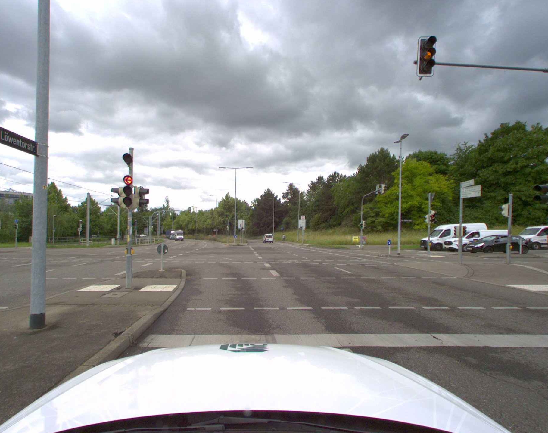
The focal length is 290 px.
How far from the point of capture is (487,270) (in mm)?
12437

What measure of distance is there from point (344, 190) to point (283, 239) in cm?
1811

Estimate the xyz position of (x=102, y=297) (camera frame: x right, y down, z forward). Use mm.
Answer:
(-4112, 1915, 6457)

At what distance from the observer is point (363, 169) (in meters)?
56.4

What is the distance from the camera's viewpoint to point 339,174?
72483mm

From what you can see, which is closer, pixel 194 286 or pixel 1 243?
pixel 194 286

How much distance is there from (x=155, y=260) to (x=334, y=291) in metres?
12.2

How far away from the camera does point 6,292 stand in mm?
6920

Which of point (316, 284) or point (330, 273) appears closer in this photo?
point (316, 284)

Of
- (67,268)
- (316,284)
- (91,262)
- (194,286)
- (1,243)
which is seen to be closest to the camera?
(194,286)

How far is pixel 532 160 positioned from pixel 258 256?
45.7m

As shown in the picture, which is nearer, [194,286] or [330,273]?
[194,286]

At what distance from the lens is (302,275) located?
1071 cm

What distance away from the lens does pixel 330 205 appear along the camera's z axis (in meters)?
71.8

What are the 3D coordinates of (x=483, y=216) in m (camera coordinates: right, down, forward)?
(30.30, 0.15, 47.05)

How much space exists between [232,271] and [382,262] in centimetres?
872

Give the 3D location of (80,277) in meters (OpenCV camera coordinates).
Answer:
(-7.03, 2.18, 9.74)

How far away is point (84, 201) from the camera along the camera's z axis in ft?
216

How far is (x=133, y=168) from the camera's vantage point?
791 cm

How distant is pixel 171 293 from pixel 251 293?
2058 millimetres

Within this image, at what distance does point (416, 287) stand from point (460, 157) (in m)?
58.0

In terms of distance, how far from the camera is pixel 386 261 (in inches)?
660

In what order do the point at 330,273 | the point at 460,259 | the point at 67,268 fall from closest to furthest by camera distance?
the point at 330,273, the point at 67,268, the point at 460,259
